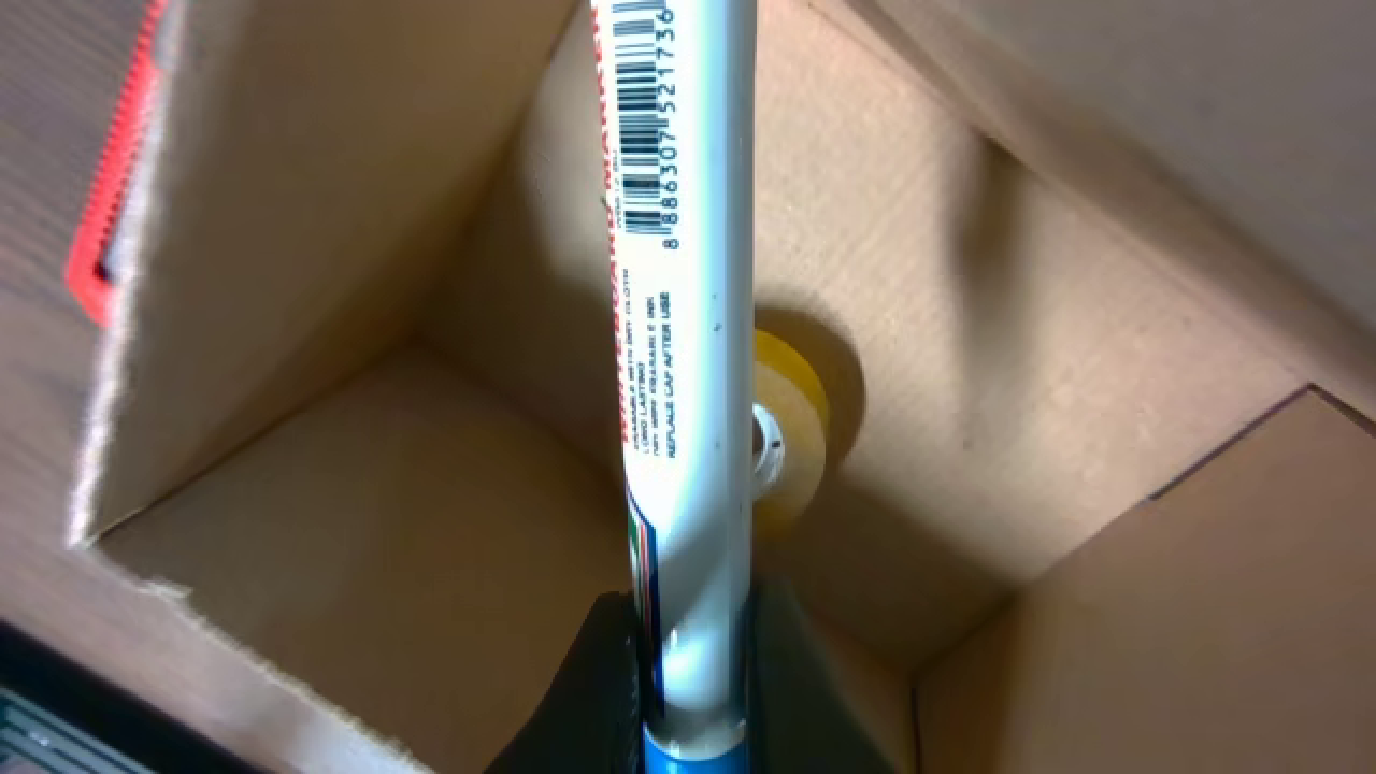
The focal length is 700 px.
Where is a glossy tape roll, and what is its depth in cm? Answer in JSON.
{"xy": [790, 407], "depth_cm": 17.1}
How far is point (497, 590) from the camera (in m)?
0.161
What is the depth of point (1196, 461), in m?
0.168
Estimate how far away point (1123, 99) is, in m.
0.139
